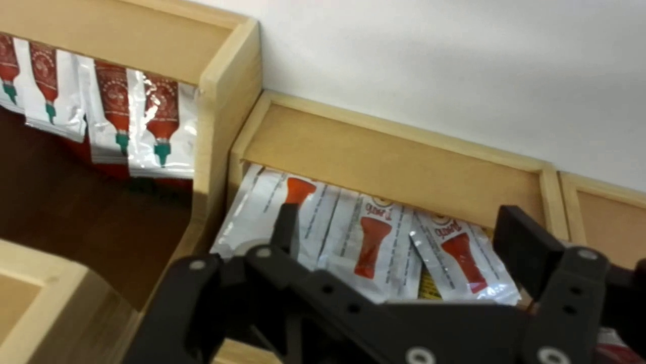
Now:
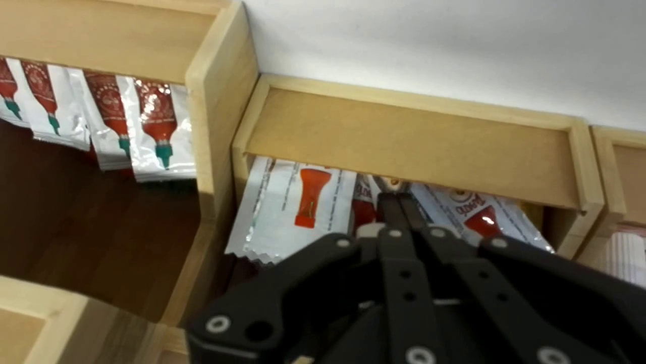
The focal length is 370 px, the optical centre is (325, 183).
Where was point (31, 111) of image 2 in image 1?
[29, 97]
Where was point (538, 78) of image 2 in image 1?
[515, 123]
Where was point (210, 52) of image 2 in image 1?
[225, 60]
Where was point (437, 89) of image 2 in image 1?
[426, 123]
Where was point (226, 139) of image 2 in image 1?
[226, 144]
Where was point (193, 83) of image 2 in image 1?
[206, 85]
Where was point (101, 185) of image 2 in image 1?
[81, 182]
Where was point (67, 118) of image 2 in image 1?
[66, 108]
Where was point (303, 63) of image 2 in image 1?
[305, 85]
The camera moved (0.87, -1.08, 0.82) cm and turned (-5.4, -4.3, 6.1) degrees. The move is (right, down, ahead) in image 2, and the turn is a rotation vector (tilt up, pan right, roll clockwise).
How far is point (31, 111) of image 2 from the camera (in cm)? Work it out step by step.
Match in image 1: (29, 97)
Lens distortion: small
With the camera's turn undone = (29, 97) rotated by (5.4, 4.3, -6.1) degrees = (57, 95)
Disparity in x = 57 - 31 = 26 px
Pixels from centre = 57 - 325 = -268 px
Depth = (focal length × move right - pixels from centre × move ahead) / disparity = (370 × 0.87 - (-268) × 0.82) / 26 = (321.9 - (-219.76)) / 26 = 541.66 / 26 = 20.8 cm
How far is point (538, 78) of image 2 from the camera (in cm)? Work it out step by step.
Match in image 1: (515, 123)
Lens distortion: small
With the camera's turn undone = (515, 123) rotated by (5.4, 4.3, -6.1) degrees = (547, 60)
Disparity in y = 60 - 78 = -18 px
Pixels from centre = 60 - 183 = -123 px
Depth = (focal length × move down - pixels from centre × move ahead) / disparity = (370 × (-1.08) - (-123) × 0.82) / (-18) = (-399.6 - (-100.86)) / (-18) = -298.74 / (-18) = 16.6 cm
